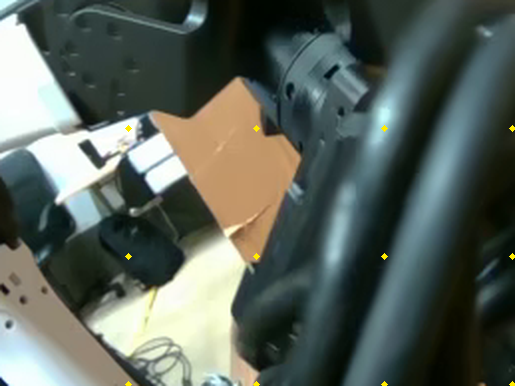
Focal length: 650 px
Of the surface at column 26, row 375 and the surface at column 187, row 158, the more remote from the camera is the surface at column 187, row 158.
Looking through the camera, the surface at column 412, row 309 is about 6 cm away.
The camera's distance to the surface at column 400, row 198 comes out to 6 cm.
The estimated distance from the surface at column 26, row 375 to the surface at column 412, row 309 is 43 cm.
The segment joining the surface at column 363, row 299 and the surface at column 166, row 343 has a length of 302 cm.
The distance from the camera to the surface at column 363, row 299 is 6 cm.
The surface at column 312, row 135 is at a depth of 21 cm.
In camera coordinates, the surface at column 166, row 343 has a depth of 298 cm.
